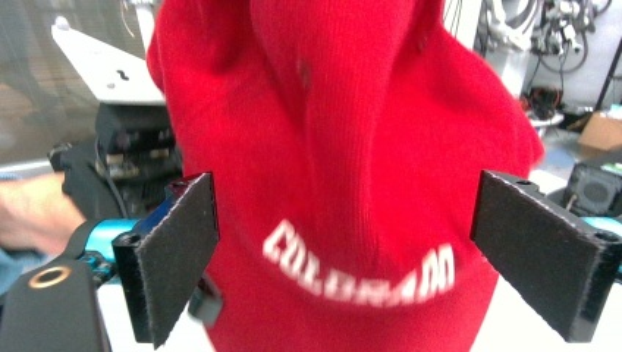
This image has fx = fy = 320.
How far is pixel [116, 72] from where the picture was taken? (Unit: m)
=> 0.179 m.
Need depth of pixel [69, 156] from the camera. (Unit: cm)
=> 18.7 cm.
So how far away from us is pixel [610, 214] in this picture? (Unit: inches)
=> 47.4 in.
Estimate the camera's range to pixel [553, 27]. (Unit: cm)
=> 250.4 cm.
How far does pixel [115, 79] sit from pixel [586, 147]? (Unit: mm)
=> 3061 mm.
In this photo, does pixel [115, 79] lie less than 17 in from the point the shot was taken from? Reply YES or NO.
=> YES.
